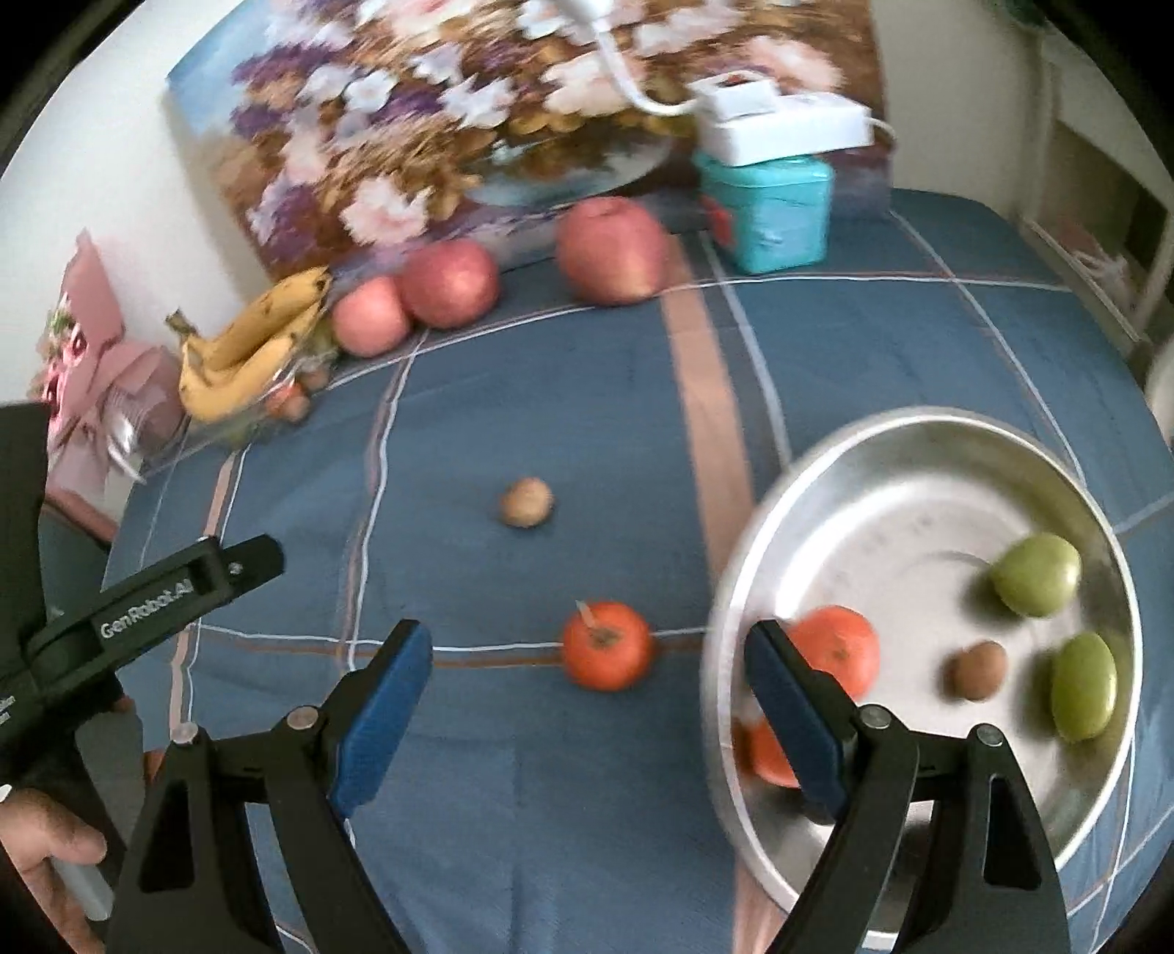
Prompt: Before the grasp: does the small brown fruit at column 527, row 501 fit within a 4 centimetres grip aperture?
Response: Yes.

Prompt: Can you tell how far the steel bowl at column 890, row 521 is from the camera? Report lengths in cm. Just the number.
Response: 17.2

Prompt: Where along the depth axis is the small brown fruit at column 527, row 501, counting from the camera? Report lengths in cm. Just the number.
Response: 20.9

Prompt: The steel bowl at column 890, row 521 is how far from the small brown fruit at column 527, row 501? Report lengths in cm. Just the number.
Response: 17.1

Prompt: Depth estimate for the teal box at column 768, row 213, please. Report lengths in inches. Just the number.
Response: 8.8

